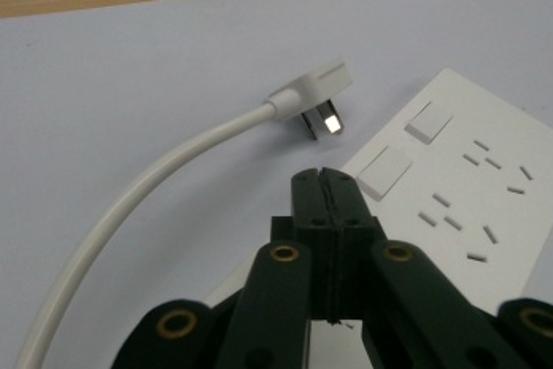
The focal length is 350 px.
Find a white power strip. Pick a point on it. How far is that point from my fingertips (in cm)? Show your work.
Where the fingertips would meet: pixel (314, 201), depth ≈ 11.4 cm
White power strip: pixel (466, 169), depth ≈ 16.0 cm
Forward = object depth - fingertip depth = 16.0 - 11.4 = 4.6 cm
Right of the fingertips ≈ 7.5 cm
Down from the fingertips ≈ -1.2 cm
Total distance = sqrt(forward^2 + right^2 + down^2) = sqrt(4.6^2 + 7.5^2 + (-1.2)^2) = 8.9 cm
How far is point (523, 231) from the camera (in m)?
0.145
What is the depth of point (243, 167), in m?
0.178
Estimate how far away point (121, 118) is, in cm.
18.7
